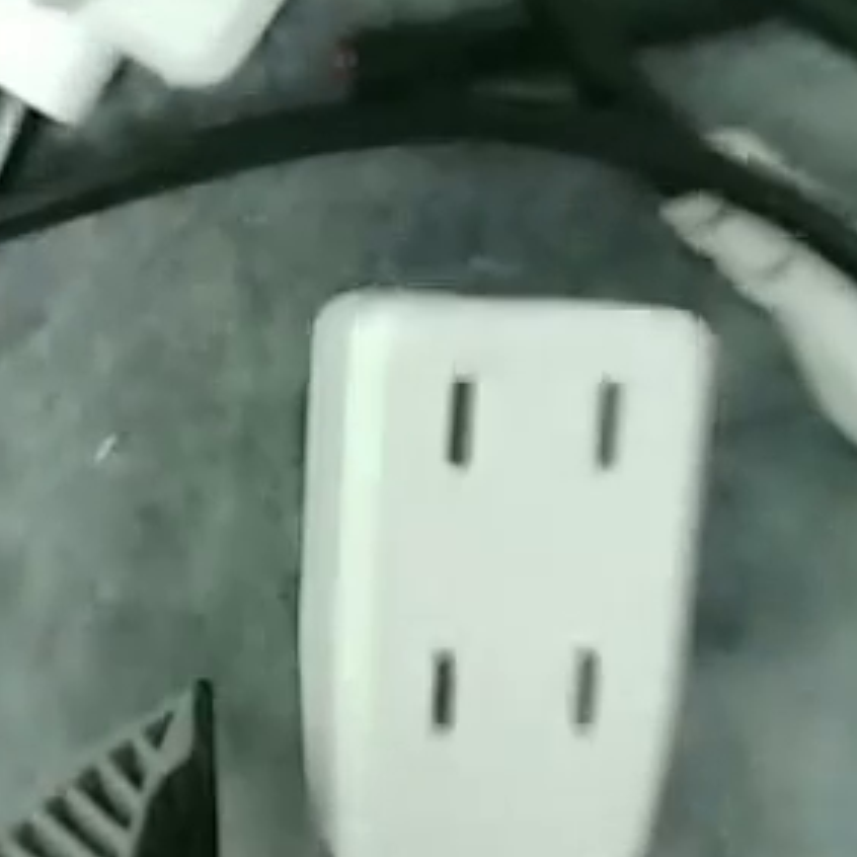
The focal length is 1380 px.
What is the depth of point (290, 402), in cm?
11.2
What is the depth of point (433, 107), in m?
0.104
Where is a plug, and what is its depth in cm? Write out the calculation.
Location: (502, 448)
Edges: (303, 613), (685, 633)
Apparent size = √((685 − 303)² + (633 − 613)²) = 383 px
Real size ≈ 2.8 cm
Distance = focal length × real size / apparent size = 1380 × 2.8 / 383 = 10.1 cm
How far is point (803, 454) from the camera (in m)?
0.120
